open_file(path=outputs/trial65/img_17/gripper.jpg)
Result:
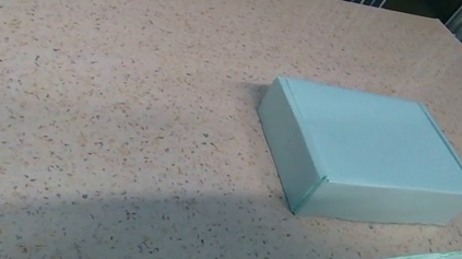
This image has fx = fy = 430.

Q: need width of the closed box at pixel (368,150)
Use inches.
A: ~6.3 inches
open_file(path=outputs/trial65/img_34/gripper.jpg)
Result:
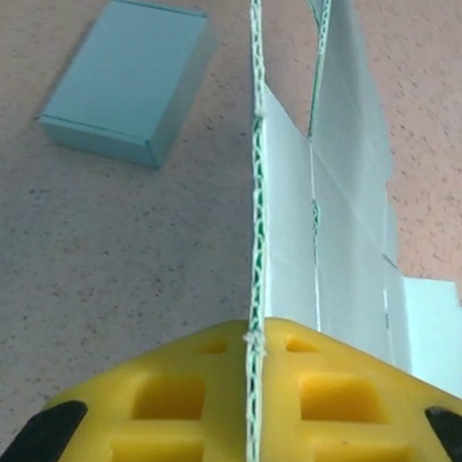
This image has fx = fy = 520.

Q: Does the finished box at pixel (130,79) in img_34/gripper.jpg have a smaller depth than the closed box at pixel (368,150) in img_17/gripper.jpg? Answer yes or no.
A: no
